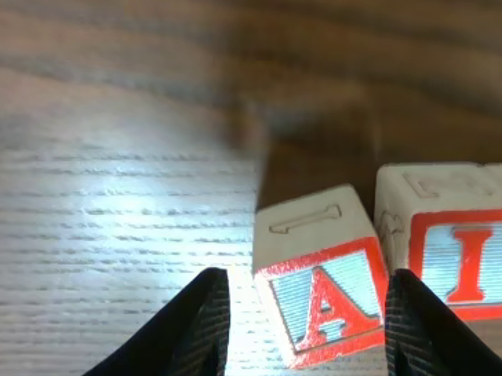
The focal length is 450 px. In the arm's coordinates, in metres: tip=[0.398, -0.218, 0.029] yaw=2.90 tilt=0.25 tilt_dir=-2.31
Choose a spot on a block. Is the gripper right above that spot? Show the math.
Block: at (317, 256)
Where the gripper would land: (297, 276)
Gap right in the image ≈ 0.004 m
Gap up in the image ≈ 0.004 m
Image right, in the arm's axes = (cos(yaw), sin(yaw)) = (cos(2.90), sin(2.90)) = (-0.971, 0.239)
Image up, in the arm's axes = (-sin(yaw), cos(yaw)) = (-0.239, -0.971)
Move = gap right · image right + gap up · image up = 0.004 · (-0.971, 0.239) + 0.004 · (-0.239, -0.971) = (-0.005, -0.003) m
New position = tip + move = (0.398, -0.218) + (-0.005, -0.003) = (0.393, -0.221) m
Length of the move = √((-0.005)² + (-0.003)²) = 0.006 m
Lined up (within 0.02 m)? 0.006 < 0.02, so yes
